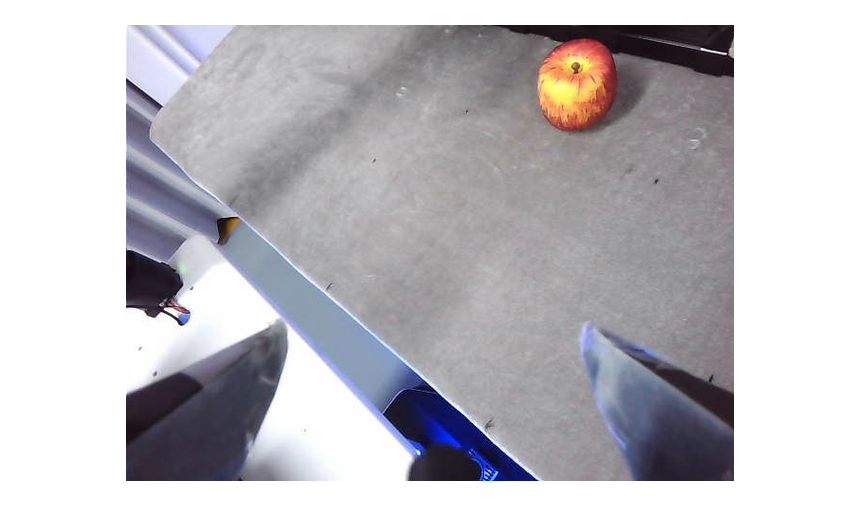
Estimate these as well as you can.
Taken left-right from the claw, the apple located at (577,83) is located 12.0 cm right.
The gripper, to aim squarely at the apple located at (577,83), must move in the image up.
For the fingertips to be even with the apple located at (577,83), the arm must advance 27.6 cm.
